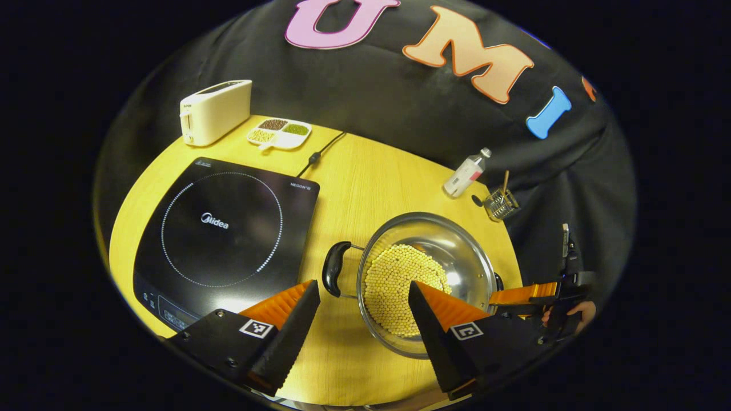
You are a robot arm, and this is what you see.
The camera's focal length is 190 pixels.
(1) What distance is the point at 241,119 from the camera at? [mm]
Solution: Maybe 389 mm.
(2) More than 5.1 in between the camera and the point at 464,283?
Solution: Yes.
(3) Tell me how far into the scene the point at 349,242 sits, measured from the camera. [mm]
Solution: Close to 231 mm.
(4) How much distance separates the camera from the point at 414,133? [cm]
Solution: Around 50.7 cm.
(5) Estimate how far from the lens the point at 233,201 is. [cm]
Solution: Close to 22.0 cm.
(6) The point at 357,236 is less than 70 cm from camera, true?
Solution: Yes.
